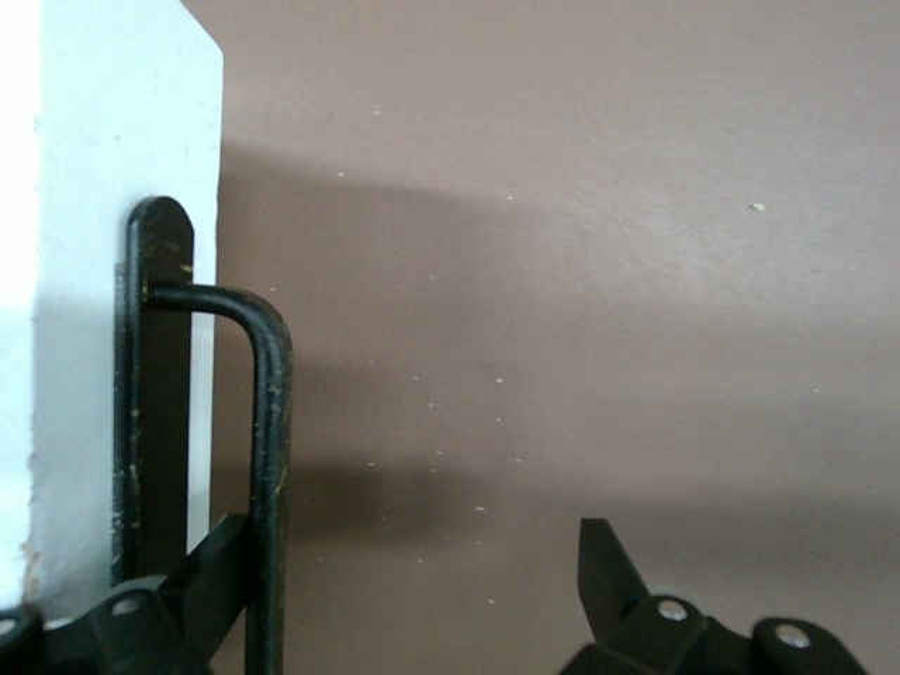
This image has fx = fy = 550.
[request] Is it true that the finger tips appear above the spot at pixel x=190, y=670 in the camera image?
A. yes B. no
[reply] A
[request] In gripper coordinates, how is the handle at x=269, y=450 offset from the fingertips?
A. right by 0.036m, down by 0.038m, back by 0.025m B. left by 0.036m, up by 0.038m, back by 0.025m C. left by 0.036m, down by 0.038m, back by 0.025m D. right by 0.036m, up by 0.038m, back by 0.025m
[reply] B
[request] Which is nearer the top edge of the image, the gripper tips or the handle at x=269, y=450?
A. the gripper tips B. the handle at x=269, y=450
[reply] B
